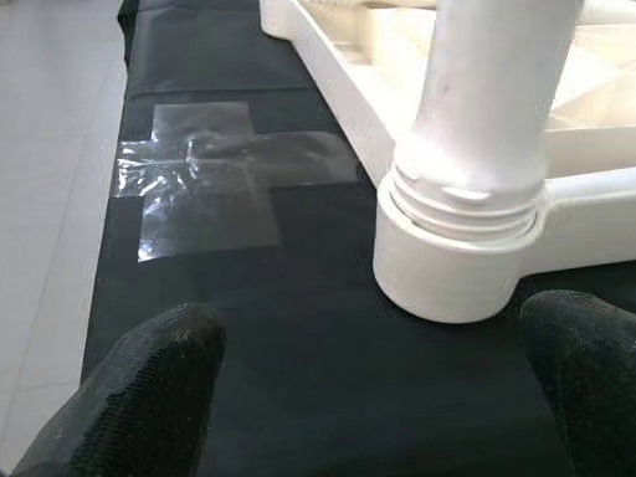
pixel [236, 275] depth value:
8.5 inches.
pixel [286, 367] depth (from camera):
7.0 inches.
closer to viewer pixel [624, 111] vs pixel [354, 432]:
Pixel [354, 432].
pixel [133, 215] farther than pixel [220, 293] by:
1.5 inches.
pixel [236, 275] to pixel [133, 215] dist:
2.6 inches.
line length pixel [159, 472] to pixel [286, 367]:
4.4 inches.
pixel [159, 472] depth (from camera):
2.7 inches.
